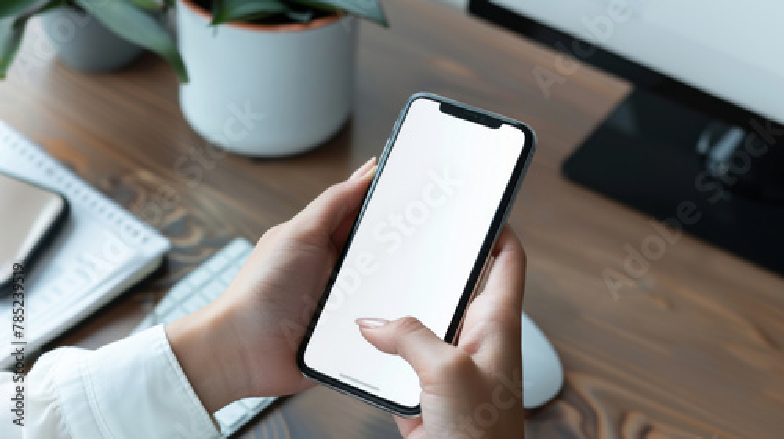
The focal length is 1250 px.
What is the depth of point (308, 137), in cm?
65.2
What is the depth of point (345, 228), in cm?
58.4
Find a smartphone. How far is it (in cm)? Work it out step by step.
Pixel: (417, 243)
Edge pixels: (342, 391), (483, 112)
Apparent span = √((483 - 342)² + (391 - 112)²) = 313 px
Physical span ≈ 14.0 cm
Distance from the camera = focal length × physical span / apparent span = 1250 × 14.0 / 313 = 55.9 cm
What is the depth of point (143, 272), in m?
0.599
